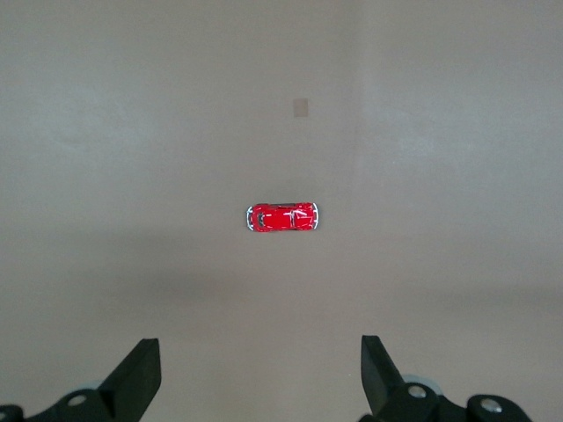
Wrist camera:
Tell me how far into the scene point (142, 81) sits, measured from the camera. 21.6 inches.
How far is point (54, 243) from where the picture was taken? 23.0 inches.
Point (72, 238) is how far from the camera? 23.0 inches.
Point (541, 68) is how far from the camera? 21.3 inches.
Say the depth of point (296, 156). 22.2 inches.
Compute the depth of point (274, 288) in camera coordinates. 23.3 inches.
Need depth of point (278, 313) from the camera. 23.5 inches.
